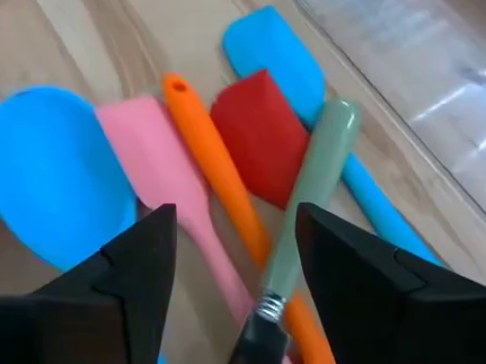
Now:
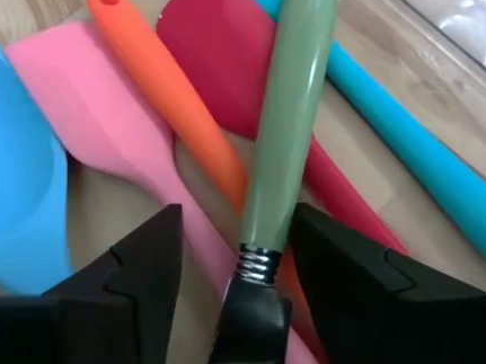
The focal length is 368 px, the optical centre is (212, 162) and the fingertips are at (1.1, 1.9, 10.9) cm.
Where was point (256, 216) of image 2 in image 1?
[274, 267]
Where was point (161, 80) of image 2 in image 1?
[211, 153]
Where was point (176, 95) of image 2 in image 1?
[218, 164]
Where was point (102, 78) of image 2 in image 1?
[168, 143]
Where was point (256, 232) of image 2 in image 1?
[272, 280]
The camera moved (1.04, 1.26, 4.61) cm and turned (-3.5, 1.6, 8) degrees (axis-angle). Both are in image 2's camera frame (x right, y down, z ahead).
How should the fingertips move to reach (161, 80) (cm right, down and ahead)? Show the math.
Same point in image 1: (211, 153)
Lens distortion: small
Without the rotation = (211, 153) rotated by (3.5, -1.6, -8) degrees = (198, 131)
Disparity in y = 131 - 80 = 51 px
Pixels from centre = 131 - 162 = -31 px
Depth = (focal length * move down - pixels from centre * move ahead) / disparity = (368 * 1.26 - (-31) * 4.61) / 51 = (463.68 - (-142.91)) / 51 = 606.59 / 51 = 11.9 cm
Right of the camera = (x - centre x) * depth / focal length = (161 - 212) * 11.9 / 368 = -1.6 cm
Down from the camera = (y - centre y) * depth / focal length = (80 - 162) * 11.9 / 368 = -2.7 cm
Offset = (right, down, depth) - fingertips = (-1.6, -2.7, 11.9) - (1.1, 1.9, 10.9) = (-2.7, -4.6, 1.0) cm
Is that point where the fingertips would close? no
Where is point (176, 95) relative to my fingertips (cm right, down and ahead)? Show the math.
Same point in image 1: (218, 164)
Lens distortion: small
Without the rotation = (218, 164) rotated by (3.5, -1.6, -8) degrees = (206, 141)
Disparity in y = 141 - 95 = 46 px
Pixels from centre = 141 - 162 = -21 px
Depth = (focal length * move down - pixels from centre * move ahead) / disparity = (368 * 1.26 - (-21) * 4.61) / 46 = (463.68 - (-96.81)) / 46 = 560.49 / 46 = 12.2 cm
Right of the camera = (x - centre x) * depth / focal length = (176 - 212) * 12.2 / 368 = -1.2 cm
Down from the camera = (y - centre y) * depth / focal length = (95 - 162) * 12.2 / 368 = -2.2 cm
Offset = (right, down, depth) - fingertips = (-1.2, -2.2, 12.2) - (1.1, 1.9, 10.9) = (-2.3, -4.1, 1.3) cm
Is that point where the fingertips would close? no
